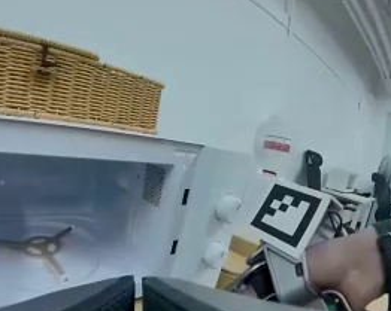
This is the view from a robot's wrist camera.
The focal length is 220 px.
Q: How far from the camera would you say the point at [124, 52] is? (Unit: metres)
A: 1.096 m
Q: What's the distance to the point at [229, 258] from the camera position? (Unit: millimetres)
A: 523 mm
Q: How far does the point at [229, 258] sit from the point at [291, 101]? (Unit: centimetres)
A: 200.5 cm
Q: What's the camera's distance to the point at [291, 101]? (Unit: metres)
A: 2.175 m
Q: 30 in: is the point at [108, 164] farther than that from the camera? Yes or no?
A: no
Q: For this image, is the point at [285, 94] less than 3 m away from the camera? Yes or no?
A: yes
